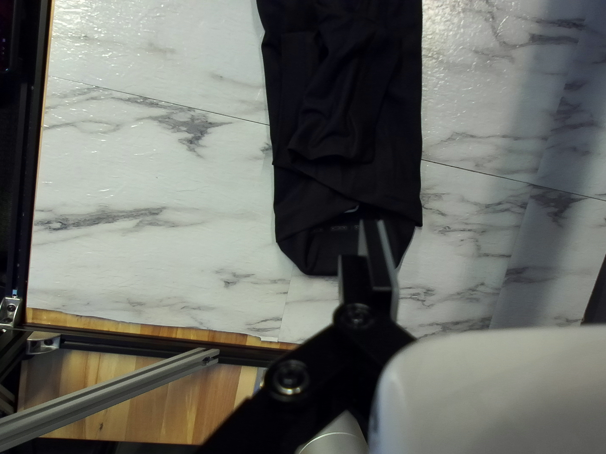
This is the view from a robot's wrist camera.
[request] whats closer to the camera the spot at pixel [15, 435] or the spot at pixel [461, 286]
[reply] spot at pixel [15, 435]
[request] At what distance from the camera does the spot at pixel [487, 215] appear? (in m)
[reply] 0.60
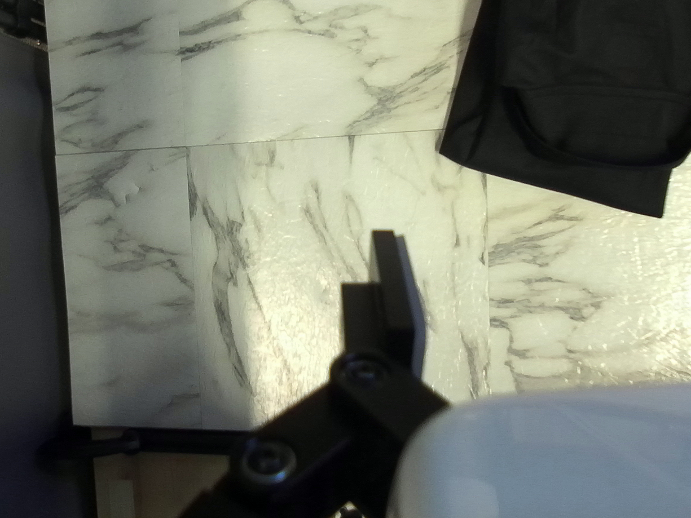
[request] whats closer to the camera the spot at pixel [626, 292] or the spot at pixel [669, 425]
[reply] spot at pixel [669, 425]
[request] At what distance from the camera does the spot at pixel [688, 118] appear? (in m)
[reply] 0.55
